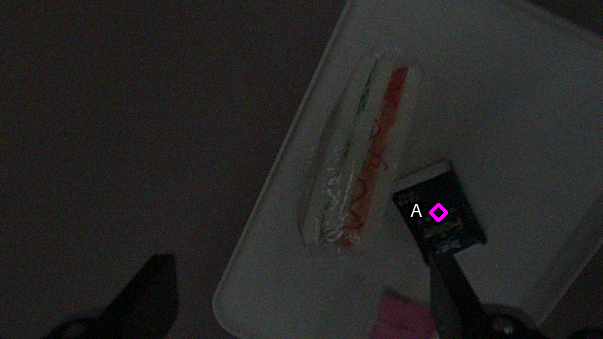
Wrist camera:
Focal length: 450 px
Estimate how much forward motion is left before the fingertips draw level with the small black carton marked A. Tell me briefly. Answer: The small black carton marked A is 18.4 centimeters ahead.
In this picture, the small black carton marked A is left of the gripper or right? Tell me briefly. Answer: Right, I think.
